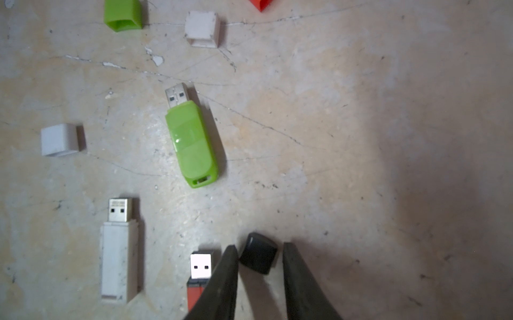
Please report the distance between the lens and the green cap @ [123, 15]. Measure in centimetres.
Roughly 11 centimetres from the viewpoint.
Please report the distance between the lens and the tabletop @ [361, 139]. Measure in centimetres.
Roughly 10 centimetres from the viewpoint.
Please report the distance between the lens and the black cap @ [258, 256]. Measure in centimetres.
Roughly 10 centimetres from the viewpoint.
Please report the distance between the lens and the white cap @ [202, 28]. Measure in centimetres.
Roughly 10 centimetres from the viewpoint.
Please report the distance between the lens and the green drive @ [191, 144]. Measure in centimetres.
Roughly 10 centimetres from the viewpoint.
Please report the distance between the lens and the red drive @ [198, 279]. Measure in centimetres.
Roughly 10 centimetres from the viewpoint.
